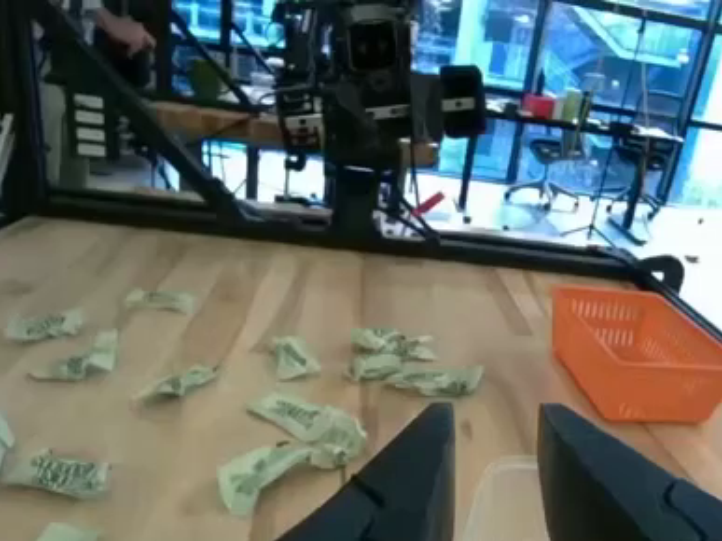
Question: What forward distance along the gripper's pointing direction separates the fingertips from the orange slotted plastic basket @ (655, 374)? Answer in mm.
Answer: 298 millimetres.

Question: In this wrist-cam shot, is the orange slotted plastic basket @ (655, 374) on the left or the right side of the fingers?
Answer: Right.

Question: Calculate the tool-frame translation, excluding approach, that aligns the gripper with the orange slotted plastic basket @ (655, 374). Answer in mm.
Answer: Right 132 millimetres; down 124 millimetres.

